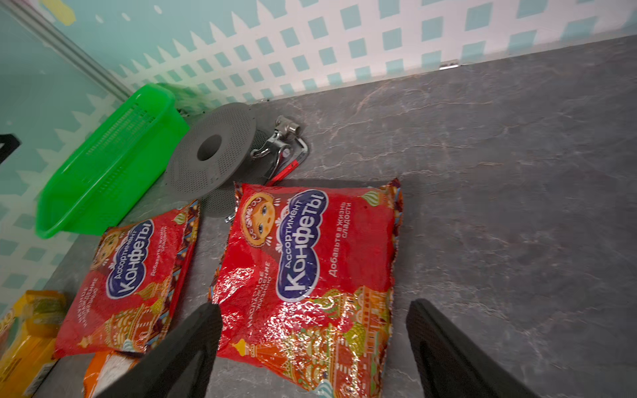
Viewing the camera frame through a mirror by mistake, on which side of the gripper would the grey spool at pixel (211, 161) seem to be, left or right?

right

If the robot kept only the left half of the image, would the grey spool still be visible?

yes

